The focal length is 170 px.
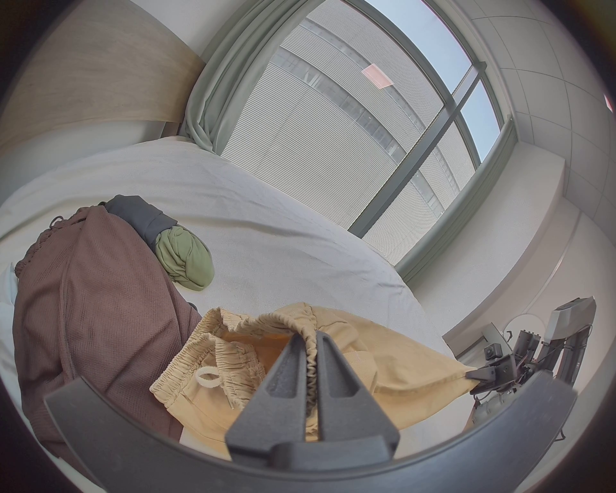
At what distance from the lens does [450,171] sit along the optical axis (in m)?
1.30

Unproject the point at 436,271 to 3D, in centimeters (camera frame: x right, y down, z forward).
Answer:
(154.7, 30.2, 168.0)

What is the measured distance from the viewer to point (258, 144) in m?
1.02

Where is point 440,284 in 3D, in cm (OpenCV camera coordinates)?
(154.7, 44.4, 160.3)

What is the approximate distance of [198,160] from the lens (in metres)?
0.66

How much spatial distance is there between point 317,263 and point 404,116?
1.46 metres

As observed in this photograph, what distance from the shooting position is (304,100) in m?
0.91

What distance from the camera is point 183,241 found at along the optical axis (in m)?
0.25

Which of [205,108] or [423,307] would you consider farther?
[423,307]

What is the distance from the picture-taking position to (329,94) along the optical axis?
2.953 ft

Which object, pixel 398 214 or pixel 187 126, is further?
pixel 398 214

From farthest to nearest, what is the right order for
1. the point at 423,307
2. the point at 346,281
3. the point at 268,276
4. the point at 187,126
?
the point at 423,307, the point at 187,126, the point at 346,281, the point at 268,276

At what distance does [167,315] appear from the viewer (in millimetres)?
165

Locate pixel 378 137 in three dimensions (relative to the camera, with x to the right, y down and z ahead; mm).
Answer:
(573, -883, 1138)

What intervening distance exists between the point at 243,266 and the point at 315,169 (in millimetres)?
1082

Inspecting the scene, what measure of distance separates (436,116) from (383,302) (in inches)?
69.13

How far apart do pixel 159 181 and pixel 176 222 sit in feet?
0.79

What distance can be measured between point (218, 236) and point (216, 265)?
0.10m

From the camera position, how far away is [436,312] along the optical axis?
5.029 feet

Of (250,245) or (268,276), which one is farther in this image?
(250,245)

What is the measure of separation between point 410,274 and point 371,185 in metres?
1.17

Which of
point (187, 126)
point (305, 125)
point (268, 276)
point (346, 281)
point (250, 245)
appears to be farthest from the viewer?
point (305, 125)

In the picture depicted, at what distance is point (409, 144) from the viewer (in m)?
1.20
